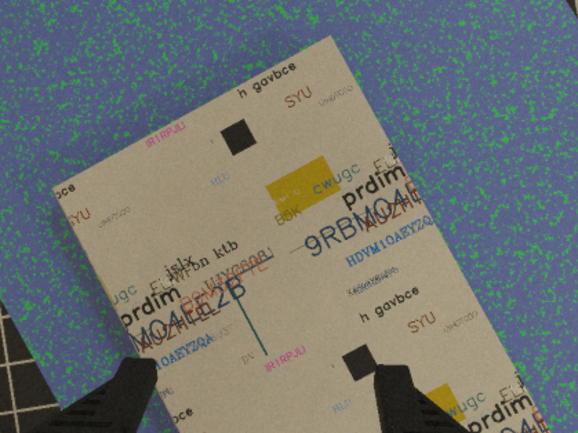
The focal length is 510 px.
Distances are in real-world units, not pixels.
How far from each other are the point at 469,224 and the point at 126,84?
0.610 ft

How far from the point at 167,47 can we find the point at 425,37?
5.11 inches

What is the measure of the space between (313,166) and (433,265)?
0.071 meters

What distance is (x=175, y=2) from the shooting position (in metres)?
0.261

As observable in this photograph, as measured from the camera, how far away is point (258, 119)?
239 mm

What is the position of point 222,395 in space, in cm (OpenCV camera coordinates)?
(-3.0, 8.2, 23.7)

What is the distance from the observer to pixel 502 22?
25.4cm

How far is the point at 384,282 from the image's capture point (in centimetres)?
23.5

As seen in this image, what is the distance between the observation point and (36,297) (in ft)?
0.858

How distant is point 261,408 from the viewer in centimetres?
23.7

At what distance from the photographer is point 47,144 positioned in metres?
0.262

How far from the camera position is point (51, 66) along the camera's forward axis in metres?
0.263

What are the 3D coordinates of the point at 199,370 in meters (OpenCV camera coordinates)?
(-0.041, 0.071, 0.238)

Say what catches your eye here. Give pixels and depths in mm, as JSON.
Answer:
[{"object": "book", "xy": [291, 276], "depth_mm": 237}]
